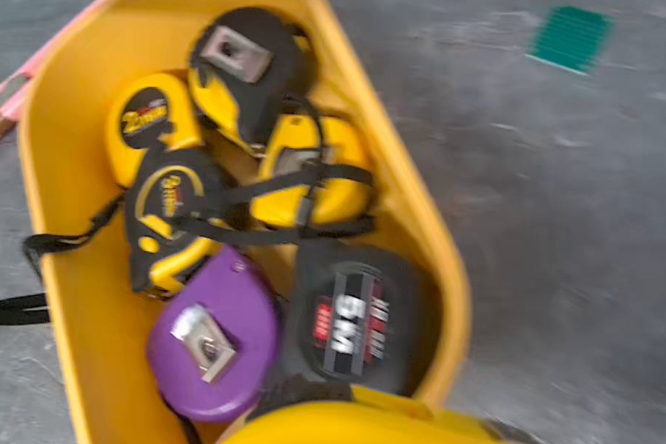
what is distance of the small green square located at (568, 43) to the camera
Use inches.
approximately 9.6in
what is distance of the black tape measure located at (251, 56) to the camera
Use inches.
approximately 10.1in
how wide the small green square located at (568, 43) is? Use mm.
approximately 29mm
